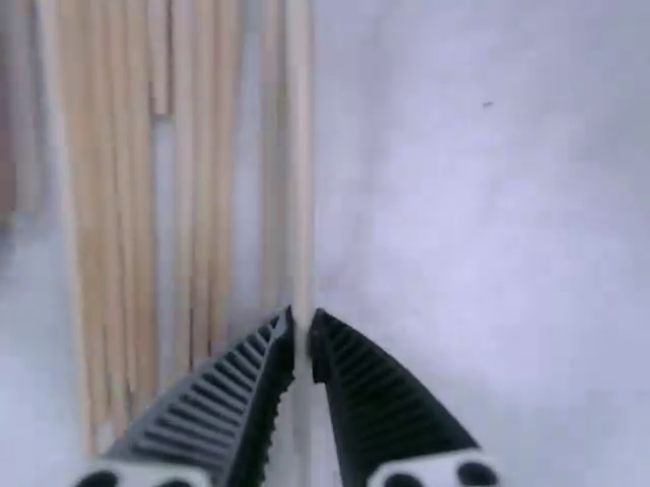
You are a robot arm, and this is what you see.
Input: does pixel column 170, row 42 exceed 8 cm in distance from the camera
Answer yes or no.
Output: Yes.
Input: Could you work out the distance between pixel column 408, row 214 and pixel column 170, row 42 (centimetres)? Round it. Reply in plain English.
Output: Roughly 8 cm in a straight line.
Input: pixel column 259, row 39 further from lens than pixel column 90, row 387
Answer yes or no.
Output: No.
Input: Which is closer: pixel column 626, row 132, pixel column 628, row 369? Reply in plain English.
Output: Pixel column 626, row 132 is nearer the lens.
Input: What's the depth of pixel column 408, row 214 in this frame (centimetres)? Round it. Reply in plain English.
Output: The depth is 13 cm.
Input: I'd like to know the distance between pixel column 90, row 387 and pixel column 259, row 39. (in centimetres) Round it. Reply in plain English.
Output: Just about 13 cm.
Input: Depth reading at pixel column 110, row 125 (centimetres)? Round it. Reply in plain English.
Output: Maybe 13 cm.
